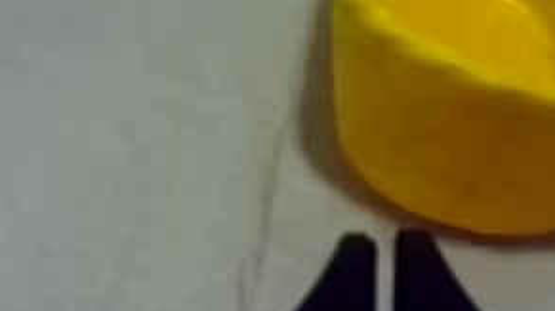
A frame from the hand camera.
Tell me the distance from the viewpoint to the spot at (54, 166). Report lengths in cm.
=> It's about 31.9 centimeters away.
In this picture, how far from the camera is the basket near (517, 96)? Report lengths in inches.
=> I'd estimate 9.7 inches.
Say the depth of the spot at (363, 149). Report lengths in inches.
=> It's 12.4 inches away.
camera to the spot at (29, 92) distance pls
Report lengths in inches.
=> It's about 13.4 inches away.
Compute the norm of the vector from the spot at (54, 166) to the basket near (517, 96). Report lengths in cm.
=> My estimate is 19.8 centimeters.
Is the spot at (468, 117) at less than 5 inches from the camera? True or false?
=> False.
